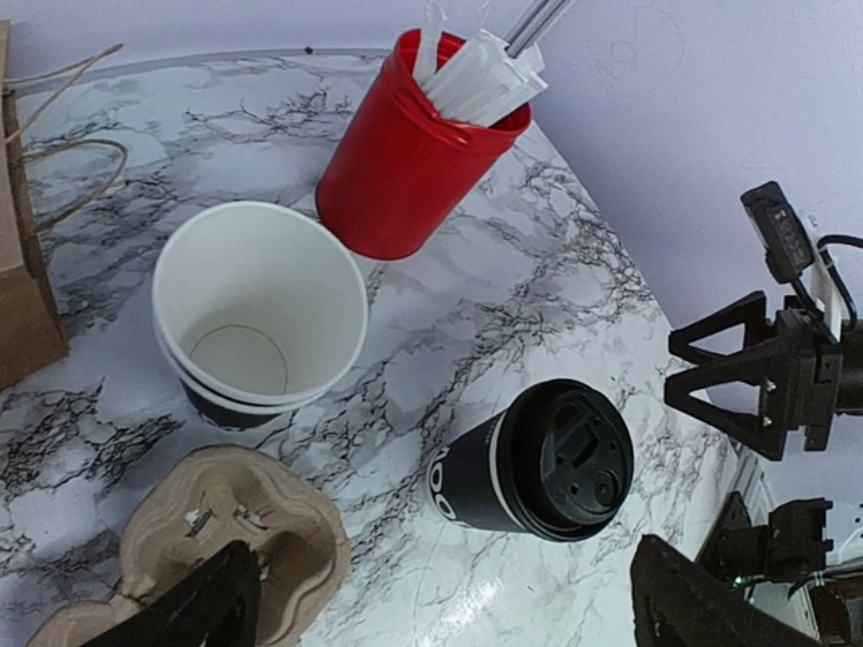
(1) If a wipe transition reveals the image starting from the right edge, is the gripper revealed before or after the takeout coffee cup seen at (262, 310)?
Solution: Before.
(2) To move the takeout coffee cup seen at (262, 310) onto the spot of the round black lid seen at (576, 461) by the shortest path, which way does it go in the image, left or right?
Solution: Right.
